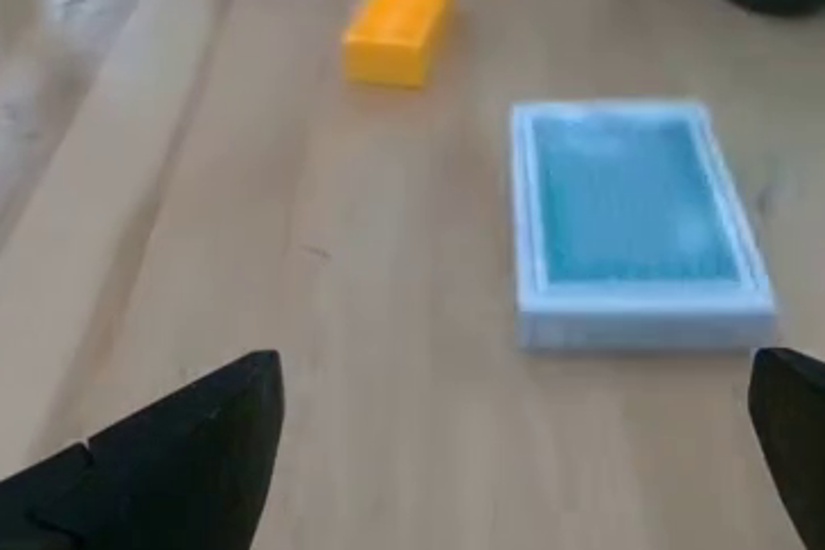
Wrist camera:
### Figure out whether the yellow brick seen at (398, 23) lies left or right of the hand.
Left.

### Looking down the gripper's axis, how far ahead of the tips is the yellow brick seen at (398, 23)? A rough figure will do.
0.21 m.

